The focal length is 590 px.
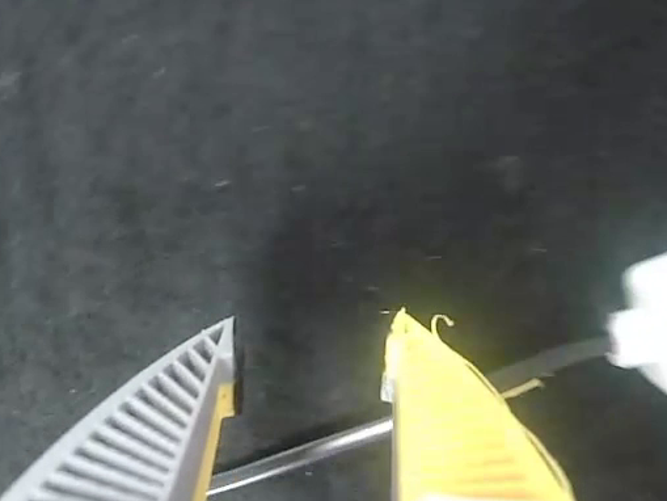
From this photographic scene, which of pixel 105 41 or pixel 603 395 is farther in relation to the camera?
pixel 603 395

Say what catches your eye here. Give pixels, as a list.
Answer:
- thin cable (304, 455)

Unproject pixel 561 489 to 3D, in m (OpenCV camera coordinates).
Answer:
(0.030, 0.032, 0.081)

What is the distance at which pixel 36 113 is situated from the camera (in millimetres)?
121

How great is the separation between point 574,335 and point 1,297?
0.129 meters

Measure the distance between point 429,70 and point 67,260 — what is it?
8.7 centimetres

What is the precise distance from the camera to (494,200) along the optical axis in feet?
0.430

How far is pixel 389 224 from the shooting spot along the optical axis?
0.131m

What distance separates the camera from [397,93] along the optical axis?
12.5 cm

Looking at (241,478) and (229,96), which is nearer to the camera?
(229,96)

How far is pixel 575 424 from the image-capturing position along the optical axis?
146mm

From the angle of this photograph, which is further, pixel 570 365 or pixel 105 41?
pixel 570 365

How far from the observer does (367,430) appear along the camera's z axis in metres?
0.141

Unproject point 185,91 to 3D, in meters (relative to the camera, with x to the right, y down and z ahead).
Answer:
(-0.031, -0.033, 0.122)

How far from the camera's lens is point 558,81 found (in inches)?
4.97

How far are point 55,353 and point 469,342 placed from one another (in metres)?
0.095

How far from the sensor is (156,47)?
0.393 feet
